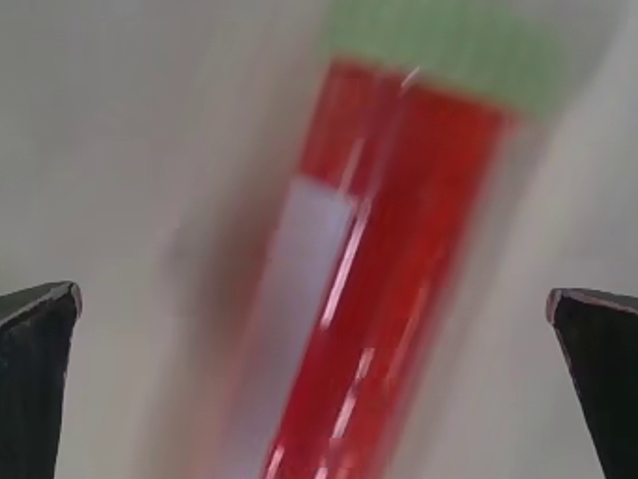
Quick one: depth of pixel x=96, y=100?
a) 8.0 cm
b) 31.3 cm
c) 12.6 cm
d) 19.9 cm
c
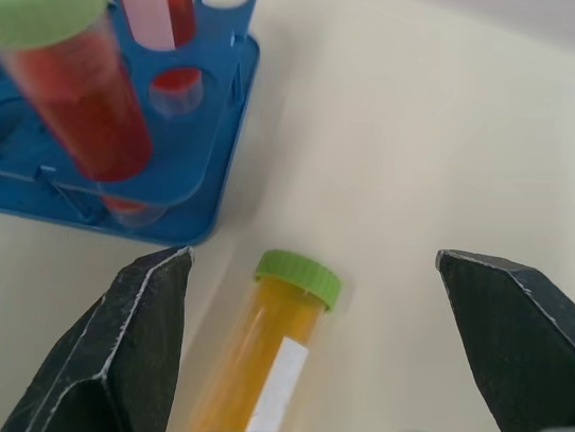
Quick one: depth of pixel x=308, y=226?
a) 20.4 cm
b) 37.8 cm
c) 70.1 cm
a
